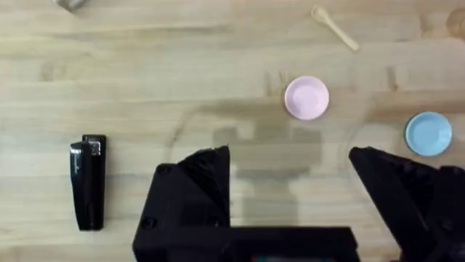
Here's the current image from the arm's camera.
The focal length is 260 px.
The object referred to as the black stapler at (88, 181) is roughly 0.17 m long.
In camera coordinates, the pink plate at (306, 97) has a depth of 0.49 m.
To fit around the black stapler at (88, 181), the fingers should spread 0.06 m.
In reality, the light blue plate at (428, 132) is 0.08 m wide.
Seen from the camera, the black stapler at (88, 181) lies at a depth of 0.47 m.
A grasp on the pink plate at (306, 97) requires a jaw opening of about 0.08 m.
